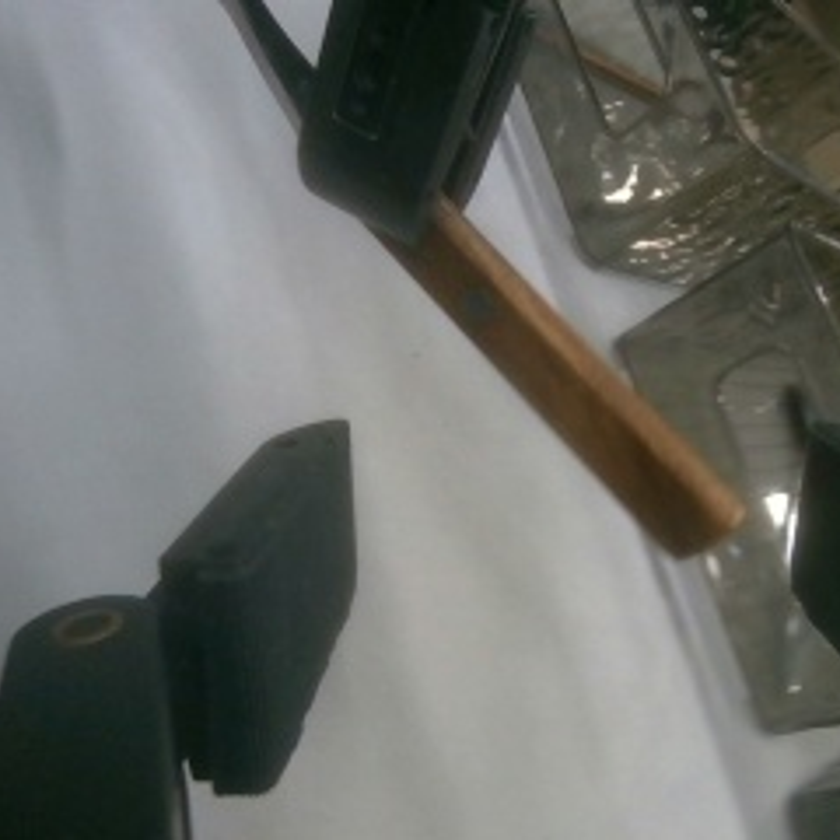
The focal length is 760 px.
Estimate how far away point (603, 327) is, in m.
0.289
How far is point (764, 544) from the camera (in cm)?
24.5
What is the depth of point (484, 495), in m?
0.209
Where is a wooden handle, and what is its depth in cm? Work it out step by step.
Location: (680, 498)
Opposite edges: (533, 405), (591, 349)
Apparent size = √((591 - 533)² + (405 - 349)²) = 81 px
Physical size ≈ 1.4 cm
Depth = focal length × physical size / apparent size = 760 × 1.4 / 81 = 13.1 cm
